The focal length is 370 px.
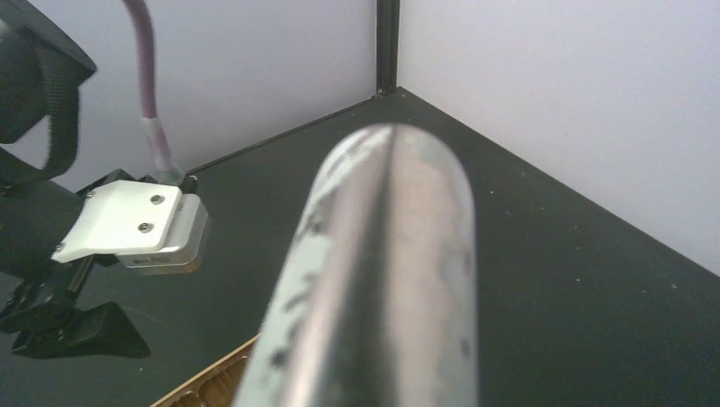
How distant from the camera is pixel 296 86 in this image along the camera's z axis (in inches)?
24.73

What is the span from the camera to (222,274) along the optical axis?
40.4cm

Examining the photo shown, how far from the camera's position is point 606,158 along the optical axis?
1.447 ft

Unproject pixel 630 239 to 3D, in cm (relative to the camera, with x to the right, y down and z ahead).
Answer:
(31.6, 4.0, 41.9)

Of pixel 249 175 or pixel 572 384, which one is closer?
pixel 572 384

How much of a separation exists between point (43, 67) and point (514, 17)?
483mm

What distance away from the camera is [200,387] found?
272 millimetres

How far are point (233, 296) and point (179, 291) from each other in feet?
0.201

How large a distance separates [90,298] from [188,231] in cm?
28.4

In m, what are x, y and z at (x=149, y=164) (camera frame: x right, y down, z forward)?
(-0.314, -0.062, 0.558)

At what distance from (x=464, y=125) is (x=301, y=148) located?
0.262 metres

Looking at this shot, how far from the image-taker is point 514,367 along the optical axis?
323mm

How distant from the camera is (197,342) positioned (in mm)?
349

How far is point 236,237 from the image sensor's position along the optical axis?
441 mm

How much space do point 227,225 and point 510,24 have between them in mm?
440

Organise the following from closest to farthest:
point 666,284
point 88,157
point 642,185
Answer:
point 666,284 < point 642,185 < point 88,157

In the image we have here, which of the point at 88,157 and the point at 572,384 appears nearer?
the point at 572,384

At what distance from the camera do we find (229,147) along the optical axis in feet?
2.034

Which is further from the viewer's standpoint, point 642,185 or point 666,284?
point 642,185

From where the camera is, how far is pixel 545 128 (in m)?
0.493

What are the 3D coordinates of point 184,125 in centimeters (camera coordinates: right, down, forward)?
(-25.9, -12.0, 55.5)

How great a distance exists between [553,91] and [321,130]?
33.5 cm

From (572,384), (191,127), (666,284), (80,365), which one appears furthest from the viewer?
(191,127)
